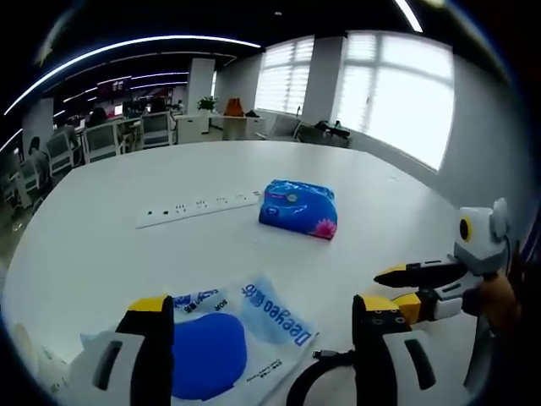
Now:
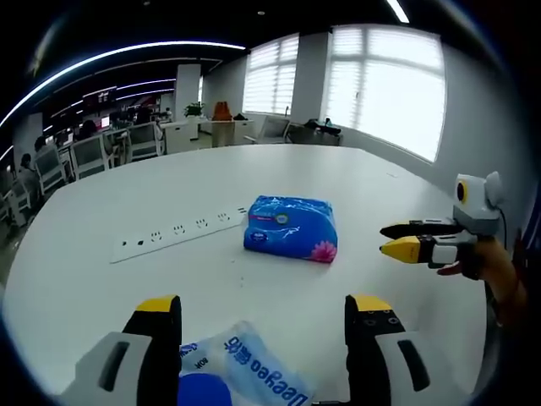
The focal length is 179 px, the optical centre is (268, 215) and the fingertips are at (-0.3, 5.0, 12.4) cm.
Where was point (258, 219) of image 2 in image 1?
[272, 196]
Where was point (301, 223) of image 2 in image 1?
[308, 203]
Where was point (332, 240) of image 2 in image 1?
[333, 219]
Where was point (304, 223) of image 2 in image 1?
[311, 203]
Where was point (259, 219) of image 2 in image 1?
[274, 197]
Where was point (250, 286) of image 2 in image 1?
[264, 250]
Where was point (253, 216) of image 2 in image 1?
[268, 194]
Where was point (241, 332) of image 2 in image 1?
[256, 280]
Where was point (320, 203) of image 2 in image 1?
[325, 189]
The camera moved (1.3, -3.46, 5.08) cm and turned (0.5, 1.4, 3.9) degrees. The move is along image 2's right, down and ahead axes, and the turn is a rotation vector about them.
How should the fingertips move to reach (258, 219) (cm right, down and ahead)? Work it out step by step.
In image 1: (272, 196)
Lens distortion: small
With the camera's turn undone = (272, 196) rotated by (-0.5, -1.4, -3.9) degrees = (266, 198)
Disparity in y = 198 - 219 = -21 px
Pixels from centre = 198 - 215 = -17 px
Depth = (focal length * move down - pixels from centre * move ahead) / disparity = (179 * (-3.46) - (-17) * 5.08) / (-21) = (-619.34 - (-86.36)) / (-21) = -532.98 / (-21) = 25.4 cm
Right of the camera = (x - centre x) * depth / focal length = (258 - 268) * 25.4 / 179 = -1.4 cm
Down from the camera = (y - centre y) * depth / focal length = (219 - 215) * 25.4 / 179 = 0.6 cm
From the fingertips = (right, down, depth) - fingertips = (-1.4, 0.6, 25.4) - (-0.3, 5.0, 12.4) = (-1.1, -4.4, 13.0) cm
Between the fingers? no
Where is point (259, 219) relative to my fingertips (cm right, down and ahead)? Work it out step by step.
In image 1: (274, 197)
Lens distortion: small
With the camera's turn undone = (274, 197) rotated by (-0.5, -1.4, -3.9) degrees = (268, 198)
Disparity in y = 198 - 219 = -21 px
Pixels from centre = 198 - 215 = -17 px
Depth = (focal length * move down - pixels from centre * move ahead) / disparity = (179 * (-3.46) - (-17) * 5.08) / (-21) = (-619.34 - (-86.36)) / (-21) = -532.98 / (-21) = 25.4 cm
Right of the camera = (x - centre x) * depth / focal length = (259 - 268) * 25.4 / 179 = -1.3 cm
Down from the camera = (y - centre y) * depth / focal length = (219 - 215) * 25.4 / 179 = 0.6 cm
From the fingertips = (right, down, depth) - fingertips = (-1.3, 0.6, 25.4) - (-0.3, 5.0, 12.4) = (-1.0, -4.4, 13.0) cm
Between the fingers? no
